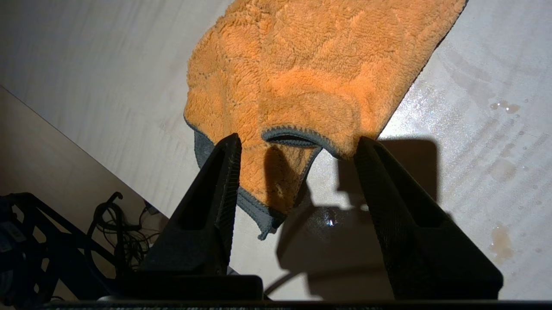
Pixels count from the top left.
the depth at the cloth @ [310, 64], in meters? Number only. 0.169
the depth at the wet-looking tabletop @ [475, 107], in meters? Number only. 0.178
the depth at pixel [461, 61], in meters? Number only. 0.180
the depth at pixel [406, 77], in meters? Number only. 0.166
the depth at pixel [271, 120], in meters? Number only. 0.161
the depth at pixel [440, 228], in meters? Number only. 0.081
